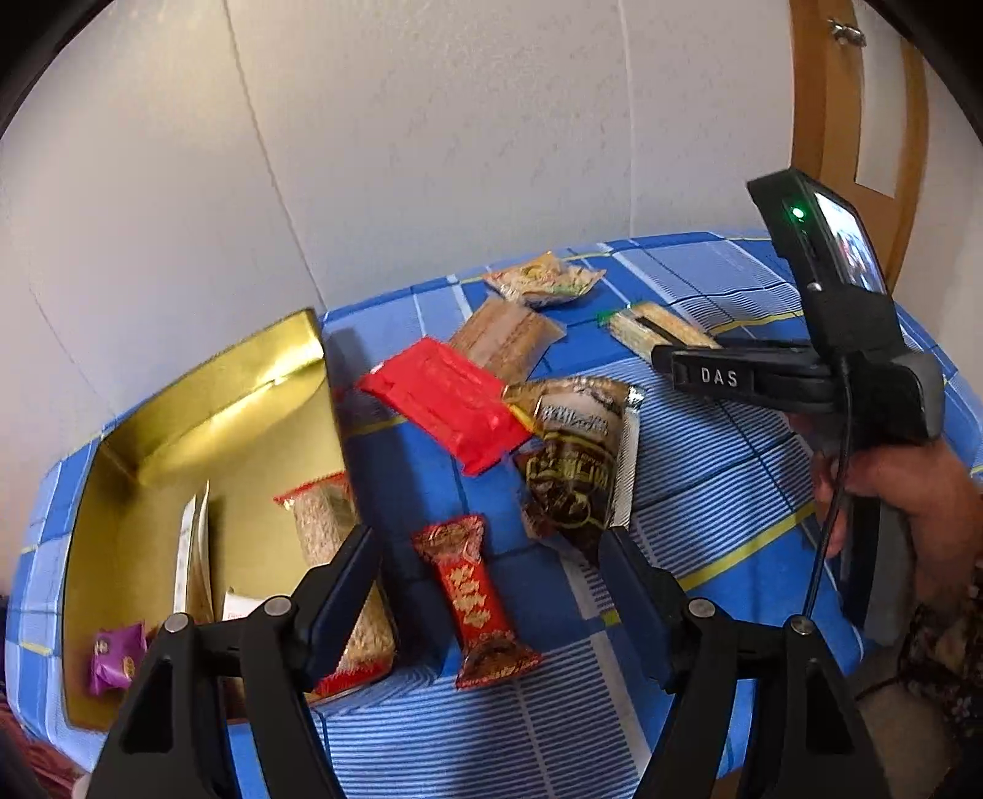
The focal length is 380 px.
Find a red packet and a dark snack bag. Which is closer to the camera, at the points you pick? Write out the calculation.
Red packet: at (445, 408), depth ≈ 21.7 cm
Dark snack bag: at (577, 461), depth ≈ 16.7 cm
Comparison: 16.7 < 21.7
Closer: dark snack bag
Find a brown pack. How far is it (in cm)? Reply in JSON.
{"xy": [506, 335], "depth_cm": 24.8}
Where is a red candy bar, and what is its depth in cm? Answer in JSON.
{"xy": [476, 600], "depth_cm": 14.6}
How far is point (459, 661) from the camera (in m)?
0.144
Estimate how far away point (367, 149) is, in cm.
27.6
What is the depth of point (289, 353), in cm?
28.3
